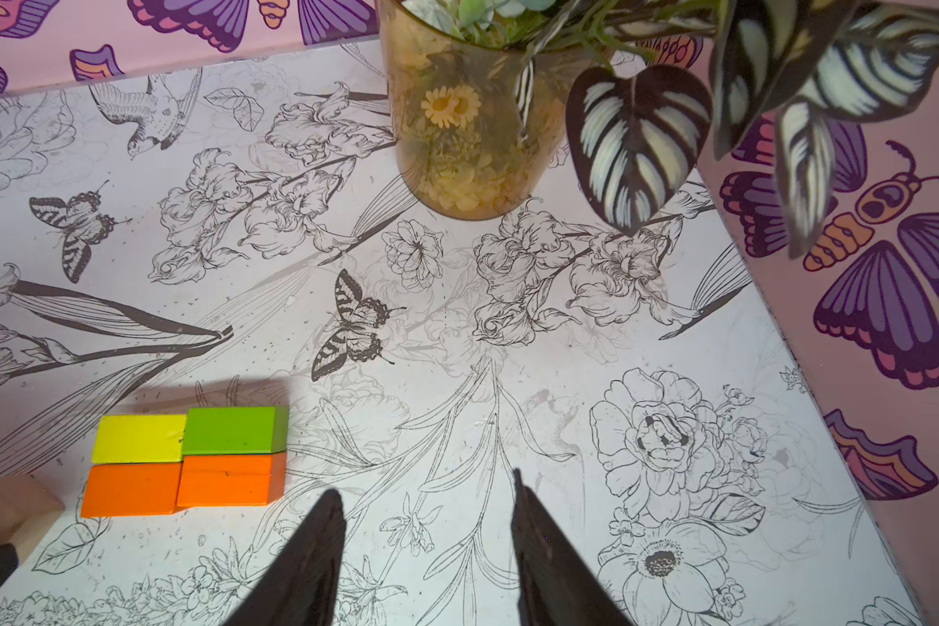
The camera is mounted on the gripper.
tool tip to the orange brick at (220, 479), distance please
20.7 centimetres.
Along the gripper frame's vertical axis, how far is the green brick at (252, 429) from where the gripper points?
Down by 9.3 centimetres.
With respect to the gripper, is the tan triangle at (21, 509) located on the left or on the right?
Left.
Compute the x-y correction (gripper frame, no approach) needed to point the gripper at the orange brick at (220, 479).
Left by 14.0 centimetres, down by 11.4 centimetres.
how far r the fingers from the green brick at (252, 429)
19.7 centimetres.
